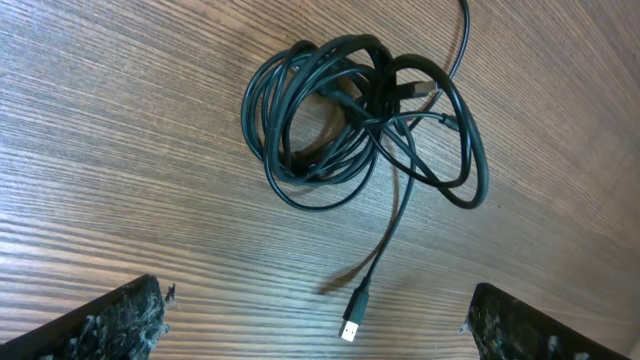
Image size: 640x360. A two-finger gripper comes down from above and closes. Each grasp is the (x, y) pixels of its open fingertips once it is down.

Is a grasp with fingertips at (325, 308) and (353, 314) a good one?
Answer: Yes

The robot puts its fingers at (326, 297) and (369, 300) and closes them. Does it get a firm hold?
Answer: Yes

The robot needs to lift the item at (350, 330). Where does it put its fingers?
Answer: [[313, 320], [382, 281]]

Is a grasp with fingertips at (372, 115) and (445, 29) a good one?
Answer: Yes

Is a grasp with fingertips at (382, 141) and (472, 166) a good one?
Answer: Yes

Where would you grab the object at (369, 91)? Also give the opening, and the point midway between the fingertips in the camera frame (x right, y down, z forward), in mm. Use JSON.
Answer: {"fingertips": [[385, 179], [457, 54]], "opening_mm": 64, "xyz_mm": [46, -28, 148]}

